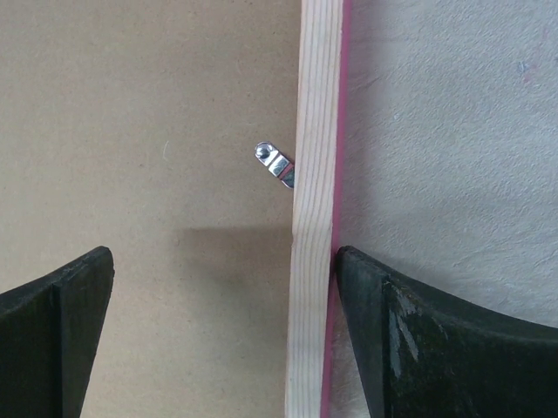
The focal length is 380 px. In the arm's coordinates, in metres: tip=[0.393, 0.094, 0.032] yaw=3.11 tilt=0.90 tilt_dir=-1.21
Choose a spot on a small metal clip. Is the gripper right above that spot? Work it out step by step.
Small metal clip: at (271, 157)
Spot straight below the gripper: (246, 245)
Error right in the image ≈ 0.013 m
Error up in the image ≈ 0.038 m
Image right, in the arm's axes = (cos(yaw), sin(yaw)) = (cos(3.11), sin(3.11)) = (-1.000, 0.032)
Image up, in the arm's axes = (-sin(yaw), cos(yaw)) = (-0.032, -1.000)
Move = error right · image right + error up · image up = 0.013 · (-1.000, 0.032) + 0.038 · (-0.032, -1.000) = (-0.014, -0.038) m
New position = tip + move = (0.393, 0.094) + (-0.014, -0.038) = (0.379, 0.056) m
Length of the move = √((-0.014)² + (-0.038)²) = 0.040 m
Lined up (within 0.02 m)? 0.040 ≥ 0.02, so no
